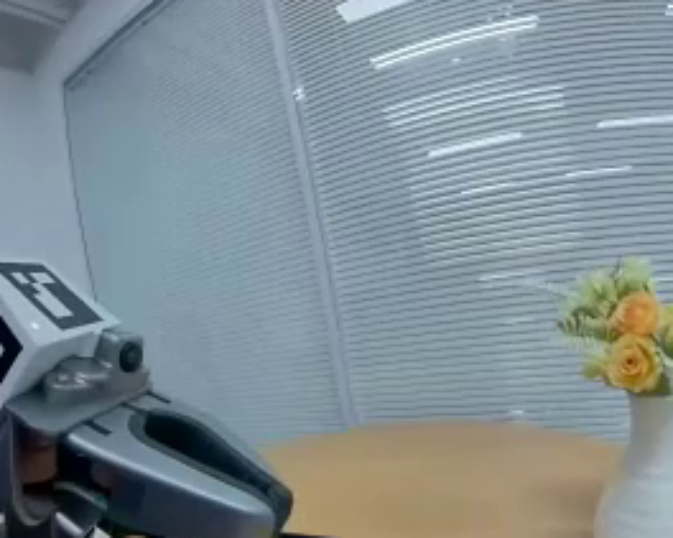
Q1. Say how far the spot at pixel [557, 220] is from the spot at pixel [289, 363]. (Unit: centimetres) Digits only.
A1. 83.9

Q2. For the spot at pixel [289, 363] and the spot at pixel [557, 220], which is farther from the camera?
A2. spot at pixel [289, 363]

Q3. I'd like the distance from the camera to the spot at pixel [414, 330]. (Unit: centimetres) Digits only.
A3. 102.7

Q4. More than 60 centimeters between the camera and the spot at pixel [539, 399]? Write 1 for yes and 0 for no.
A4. 1

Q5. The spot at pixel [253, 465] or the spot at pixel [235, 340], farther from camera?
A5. spot at pixel [235, 340]

